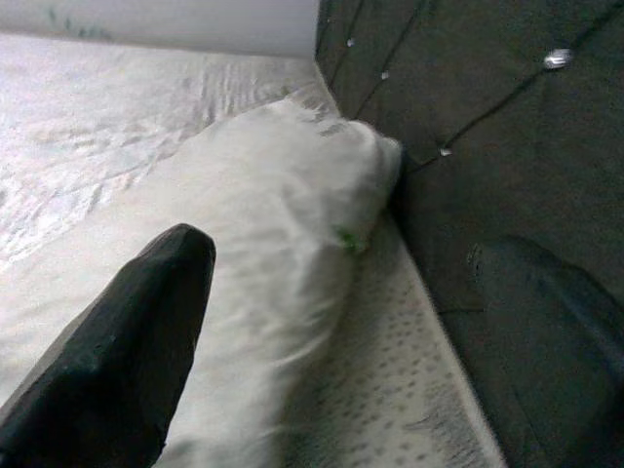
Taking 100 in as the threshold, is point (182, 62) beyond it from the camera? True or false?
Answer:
False.
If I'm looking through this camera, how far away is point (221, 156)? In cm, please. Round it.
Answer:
Looks like 51 cm.
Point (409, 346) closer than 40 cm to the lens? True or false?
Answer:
False.
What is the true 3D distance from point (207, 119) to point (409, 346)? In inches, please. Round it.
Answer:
~27 in
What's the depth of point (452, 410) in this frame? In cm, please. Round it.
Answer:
I'd estimate 44 cm.
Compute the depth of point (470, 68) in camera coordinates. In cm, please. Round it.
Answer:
Looks like 48 cm.
